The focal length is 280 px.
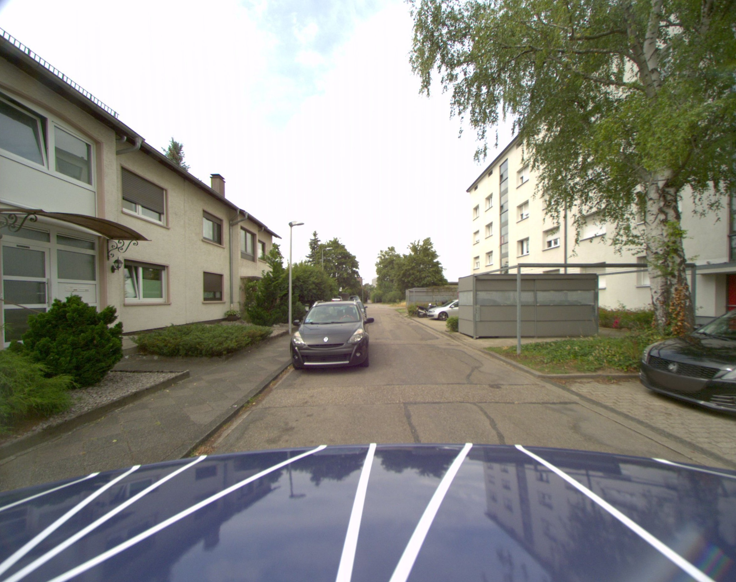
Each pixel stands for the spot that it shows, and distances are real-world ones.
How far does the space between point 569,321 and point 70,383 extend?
12.6 m

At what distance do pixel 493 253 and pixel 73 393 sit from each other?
2863 cm

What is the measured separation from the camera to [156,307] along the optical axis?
989 centimetres

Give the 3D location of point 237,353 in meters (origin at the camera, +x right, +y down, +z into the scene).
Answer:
(-3.13, 1.52, 6.87)

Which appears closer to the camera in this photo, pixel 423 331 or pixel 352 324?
pixel 352 324

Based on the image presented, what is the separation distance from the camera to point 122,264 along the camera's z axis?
8.74m

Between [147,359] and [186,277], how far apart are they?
221 inches

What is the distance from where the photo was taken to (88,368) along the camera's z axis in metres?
3.94

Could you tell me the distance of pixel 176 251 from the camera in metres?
11.0

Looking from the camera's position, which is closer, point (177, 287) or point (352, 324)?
point (352, 324)

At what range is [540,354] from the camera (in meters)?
6.89

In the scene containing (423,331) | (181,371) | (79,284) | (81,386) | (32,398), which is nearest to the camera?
(32,398)

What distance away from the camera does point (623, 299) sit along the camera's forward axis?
13.0m

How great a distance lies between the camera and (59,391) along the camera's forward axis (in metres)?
3.72

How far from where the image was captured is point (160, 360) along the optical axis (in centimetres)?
617

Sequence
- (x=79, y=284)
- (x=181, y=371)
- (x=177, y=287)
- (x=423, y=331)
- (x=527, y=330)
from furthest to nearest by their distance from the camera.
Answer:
(x=423, y=331)
(x=177, y=287)
(x=527, y=330)
(x=79, y=284)
(x=181, y=371)

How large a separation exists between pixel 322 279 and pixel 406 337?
50.7 feet

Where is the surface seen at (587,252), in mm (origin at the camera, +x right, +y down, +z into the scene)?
(11991, -2080, 15215)

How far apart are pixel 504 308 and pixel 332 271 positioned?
36861 millimetres

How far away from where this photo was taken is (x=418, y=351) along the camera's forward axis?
878 centimetres

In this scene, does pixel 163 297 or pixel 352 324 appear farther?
pixel 163 297

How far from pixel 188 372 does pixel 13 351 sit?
265cm

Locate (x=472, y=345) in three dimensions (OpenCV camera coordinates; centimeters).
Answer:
(363, 187, 962)
